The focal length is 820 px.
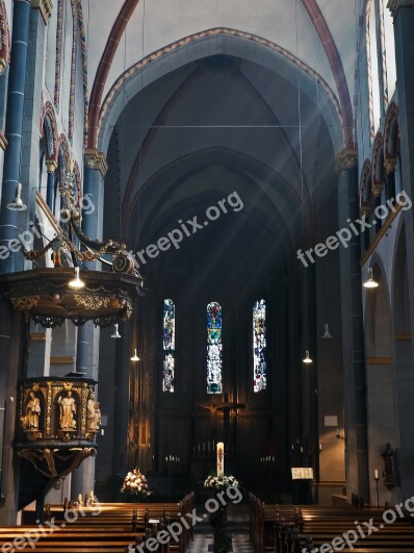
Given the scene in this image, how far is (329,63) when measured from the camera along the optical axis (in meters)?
23.9

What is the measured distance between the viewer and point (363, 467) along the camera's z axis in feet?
71.6

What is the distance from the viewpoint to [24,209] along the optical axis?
50.5 ft

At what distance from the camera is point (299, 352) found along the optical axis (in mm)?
35169

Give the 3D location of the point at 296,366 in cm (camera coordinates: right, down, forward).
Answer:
(387, 385, 3543)

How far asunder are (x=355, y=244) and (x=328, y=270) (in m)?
8.75

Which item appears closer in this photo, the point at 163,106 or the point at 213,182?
the point at 163,106

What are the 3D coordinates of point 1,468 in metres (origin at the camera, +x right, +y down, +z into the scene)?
(-3.53, 3.29, 14.24)

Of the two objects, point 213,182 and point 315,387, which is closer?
point 315,387

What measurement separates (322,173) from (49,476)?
19.5m

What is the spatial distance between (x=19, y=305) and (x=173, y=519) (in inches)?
212

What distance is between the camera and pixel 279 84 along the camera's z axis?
29.2 metres

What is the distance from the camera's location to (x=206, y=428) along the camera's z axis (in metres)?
42.1

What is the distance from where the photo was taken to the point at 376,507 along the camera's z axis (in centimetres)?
2007

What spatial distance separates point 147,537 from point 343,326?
1498 cm

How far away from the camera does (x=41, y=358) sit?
18.2m

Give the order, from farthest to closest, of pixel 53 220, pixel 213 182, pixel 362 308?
pixel 213 182, pixel 362 308, pixel 53 220

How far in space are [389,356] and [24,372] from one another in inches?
429

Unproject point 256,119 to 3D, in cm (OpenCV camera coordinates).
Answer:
(190, -603, 3150)

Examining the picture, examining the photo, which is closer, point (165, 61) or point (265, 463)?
point (165, 61)

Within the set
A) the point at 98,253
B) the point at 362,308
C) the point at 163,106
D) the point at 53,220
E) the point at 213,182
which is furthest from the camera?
the point at 213,182

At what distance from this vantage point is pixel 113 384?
31.5 meters

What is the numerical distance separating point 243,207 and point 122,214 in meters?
9.30
